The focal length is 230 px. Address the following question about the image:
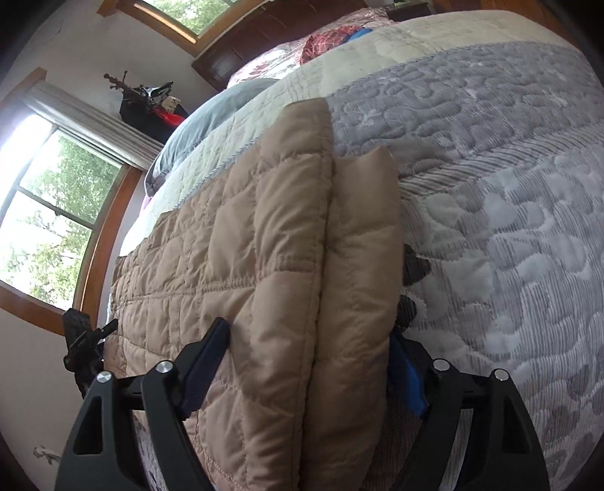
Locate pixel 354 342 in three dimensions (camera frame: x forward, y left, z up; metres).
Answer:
(0.085, -0.021, -0.033)

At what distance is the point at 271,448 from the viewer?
72mm

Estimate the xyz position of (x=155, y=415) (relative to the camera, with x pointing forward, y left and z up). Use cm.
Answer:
(4.7, 4.5, -4.8)

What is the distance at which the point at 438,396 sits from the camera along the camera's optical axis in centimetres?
5.6

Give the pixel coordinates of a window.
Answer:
(49, 219)

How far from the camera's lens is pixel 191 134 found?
708 millimetres

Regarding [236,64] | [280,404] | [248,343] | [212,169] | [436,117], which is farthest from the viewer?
[236,64]

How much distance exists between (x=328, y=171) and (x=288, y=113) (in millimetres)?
60

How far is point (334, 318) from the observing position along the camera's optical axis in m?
0.09

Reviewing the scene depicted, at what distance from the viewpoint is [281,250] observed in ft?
0.33

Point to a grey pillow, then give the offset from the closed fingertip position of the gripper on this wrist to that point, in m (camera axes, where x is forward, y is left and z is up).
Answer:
(211, 117), offset (0.526, 0.317, 0.527)

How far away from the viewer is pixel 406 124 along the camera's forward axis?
0.14 meters

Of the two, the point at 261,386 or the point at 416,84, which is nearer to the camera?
the point at 261,386

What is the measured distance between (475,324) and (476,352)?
1.4cm

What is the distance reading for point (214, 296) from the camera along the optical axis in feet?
0.45

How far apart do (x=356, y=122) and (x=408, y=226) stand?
0.12m

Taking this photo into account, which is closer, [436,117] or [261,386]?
[261,386]

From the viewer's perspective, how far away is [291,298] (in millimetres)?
93

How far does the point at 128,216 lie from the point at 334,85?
1806 mm
